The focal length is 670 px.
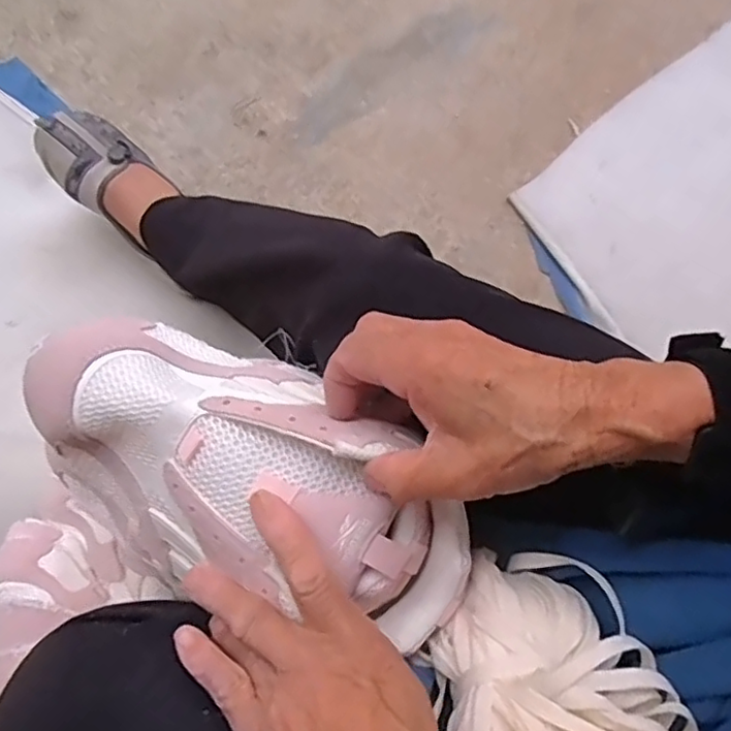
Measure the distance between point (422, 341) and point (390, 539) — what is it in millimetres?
102

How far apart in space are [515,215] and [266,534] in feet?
1.965

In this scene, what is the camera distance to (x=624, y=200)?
811 mm

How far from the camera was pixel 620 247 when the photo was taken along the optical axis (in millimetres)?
786

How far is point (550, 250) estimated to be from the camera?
77.4 cm

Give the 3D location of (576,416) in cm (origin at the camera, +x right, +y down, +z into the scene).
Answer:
(8.3, 2.0, 26.1)

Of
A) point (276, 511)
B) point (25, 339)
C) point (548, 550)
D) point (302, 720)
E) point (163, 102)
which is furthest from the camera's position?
point (163, 102)

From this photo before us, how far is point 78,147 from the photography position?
66.0 centimetres

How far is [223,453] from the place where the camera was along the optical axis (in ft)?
1.038

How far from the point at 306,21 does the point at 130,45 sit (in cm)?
22.6

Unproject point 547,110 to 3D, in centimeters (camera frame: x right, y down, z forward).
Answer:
(22.6, -31.6, 82.5)

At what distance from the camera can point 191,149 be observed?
80.4 centimetres

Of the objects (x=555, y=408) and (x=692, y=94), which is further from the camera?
(x=692, y=94)

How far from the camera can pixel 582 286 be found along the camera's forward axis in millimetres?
761

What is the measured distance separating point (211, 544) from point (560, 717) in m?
0.171

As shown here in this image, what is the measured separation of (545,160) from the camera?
2.663ft

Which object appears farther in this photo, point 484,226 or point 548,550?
point 484,226

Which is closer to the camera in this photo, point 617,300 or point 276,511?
point 276,511

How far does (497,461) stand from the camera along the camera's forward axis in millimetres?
264

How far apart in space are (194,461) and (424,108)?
651 mm

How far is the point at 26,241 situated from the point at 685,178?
31.22 inches

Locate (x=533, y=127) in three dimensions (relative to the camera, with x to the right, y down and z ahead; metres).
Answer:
(0.207, -0.294, 0.822)

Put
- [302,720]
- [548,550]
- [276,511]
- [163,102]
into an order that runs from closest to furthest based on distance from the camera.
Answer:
1. [302,720]
2. [276,511]
3. [548,550]
4. [163,102]
